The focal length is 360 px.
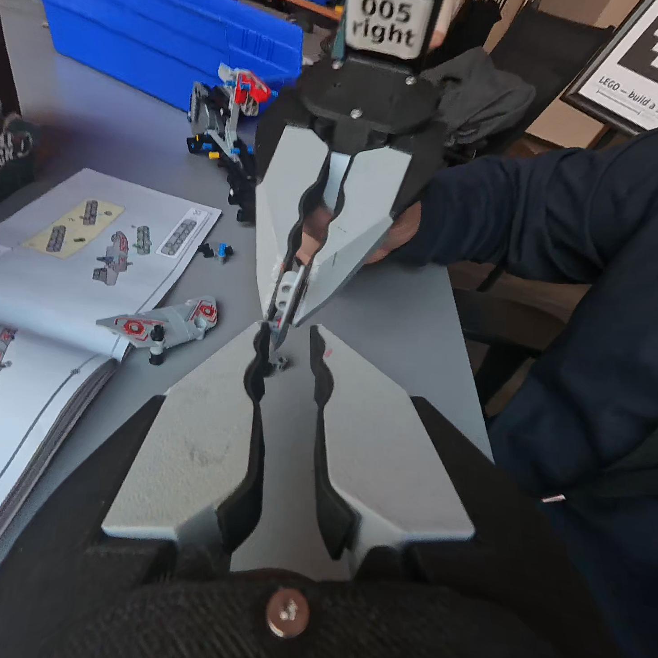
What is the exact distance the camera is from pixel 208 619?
44mm

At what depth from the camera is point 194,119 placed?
0.391 metres

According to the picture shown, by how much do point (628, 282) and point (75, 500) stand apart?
381 millimetres

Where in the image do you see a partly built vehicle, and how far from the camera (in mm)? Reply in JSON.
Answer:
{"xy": [229, 117], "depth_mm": 362}

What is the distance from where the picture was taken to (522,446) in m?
0.328

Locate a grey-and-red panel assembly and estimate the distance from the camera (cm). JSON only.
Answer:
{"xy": [163, 320], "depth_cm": 20.2}

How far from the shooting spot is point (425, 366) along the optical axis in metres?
0.279

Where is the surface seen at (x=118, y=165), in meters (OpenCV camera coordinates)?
(-0.203, -0.155, 0.340)

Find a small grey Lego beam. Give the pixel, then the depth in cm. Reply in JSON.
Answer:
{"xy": [287, 291], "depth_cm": 14.3}

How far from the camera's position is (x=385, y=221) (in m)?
0.165

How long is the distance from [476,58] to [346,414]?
47.46 inches

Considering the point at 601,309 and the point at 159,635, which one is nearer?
the point at 159,635

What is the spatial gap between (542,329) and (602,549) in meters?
0.339

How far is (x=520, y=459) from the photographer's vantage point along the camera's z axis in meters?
0.321

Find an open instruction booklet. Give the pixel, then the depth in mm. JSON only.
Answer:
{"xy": [1, 303], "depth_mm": 184}

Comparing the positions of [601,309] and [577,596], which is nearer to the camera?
[577,596]

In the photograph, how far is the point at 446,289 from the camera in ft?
1.220

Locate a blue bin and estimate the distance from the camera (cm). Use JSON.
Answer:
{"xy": [159, 33], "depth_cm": 43.3}

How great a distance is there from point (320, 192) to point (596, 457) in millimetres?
275

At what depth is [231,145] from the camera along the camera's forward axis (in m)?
0.368

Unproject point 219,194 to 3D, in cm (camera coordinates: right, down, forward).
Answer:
(-11.2, -13.2, 36.2)

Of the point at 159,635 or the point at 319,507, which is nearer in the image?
the point at 159,635
